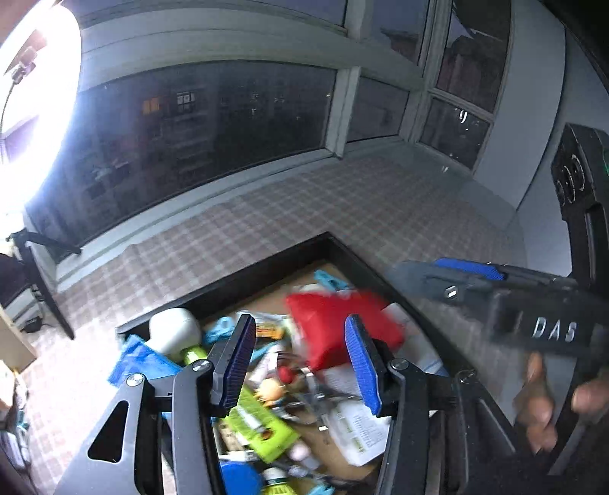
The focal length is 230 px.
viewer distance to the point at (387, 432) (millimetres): 176
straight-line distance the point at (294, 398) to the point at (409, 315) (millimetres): 181
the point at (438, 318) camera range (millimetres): 327
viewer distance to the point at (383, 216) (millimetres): 519
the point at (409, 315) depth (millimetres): 280
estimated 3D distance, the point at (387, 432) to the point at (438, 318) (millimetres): 219
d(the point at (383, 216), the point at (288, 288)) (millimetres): 307
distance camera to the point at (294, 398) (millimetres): 203
